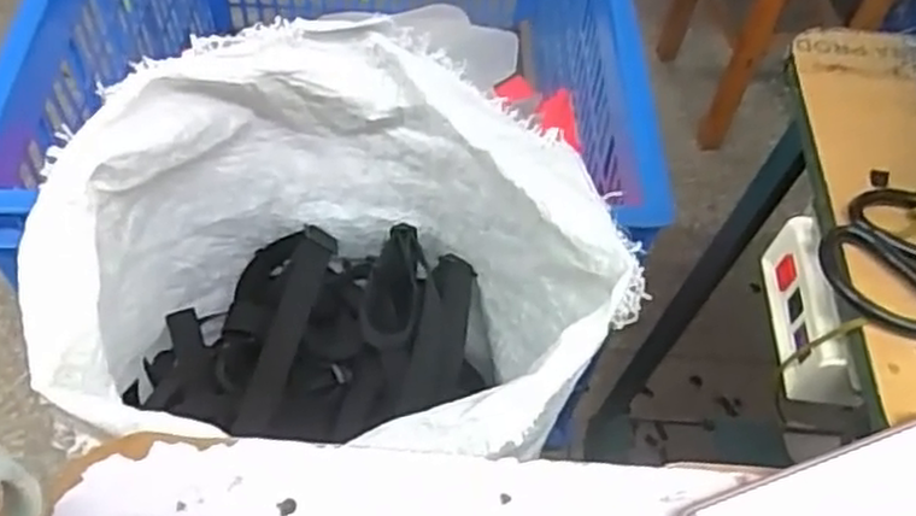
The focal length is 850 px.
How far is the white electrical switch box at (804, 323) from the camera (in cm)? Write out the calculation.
Endpoints: (793, 217), (840, 406)
Real size: about 12.2 cm
Size in pixels = sqrt((840 - 793)^2 + (406 - 217)^2) = 195 px
Depth = focal length * real size / size in pixels = 850 * 12.2 / 195 = 53.2 cm
